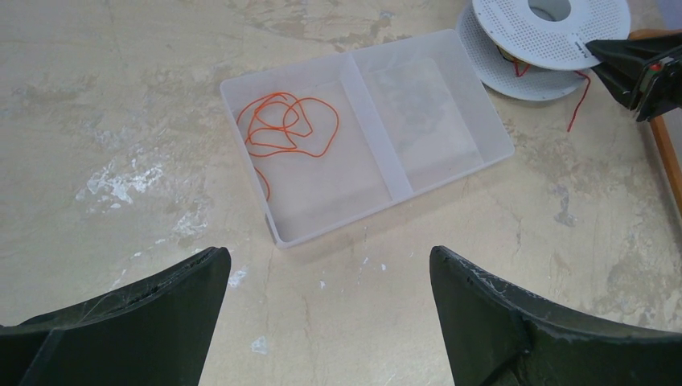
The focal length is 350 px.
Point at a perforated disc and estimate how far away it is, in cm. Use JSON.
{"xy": [545, 42], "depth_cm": 41.2}
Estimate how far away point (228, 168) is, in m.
0.370
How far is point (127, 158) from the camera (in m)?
0.348
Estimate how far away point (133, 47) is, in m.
0.376
